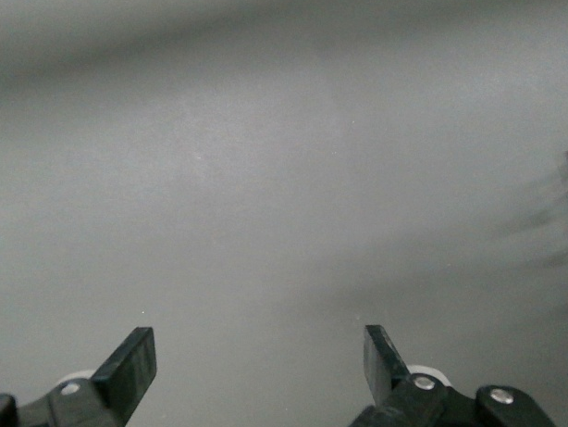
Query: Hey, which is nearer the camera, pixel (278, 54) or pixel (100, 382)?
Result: pixel (100, 382)
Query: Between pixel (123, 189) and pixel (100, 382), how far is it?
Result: 46.5 centimetres
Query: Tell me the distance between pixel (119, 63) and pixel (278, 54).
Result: 23.3 centimetres
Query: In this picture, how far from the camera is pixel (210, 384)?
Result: 55.3 centimetres
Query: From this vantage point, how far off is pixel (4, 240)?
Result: 53.9 centimetres
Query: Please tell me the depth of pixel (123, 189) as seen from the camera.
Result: 53.3 centimetres
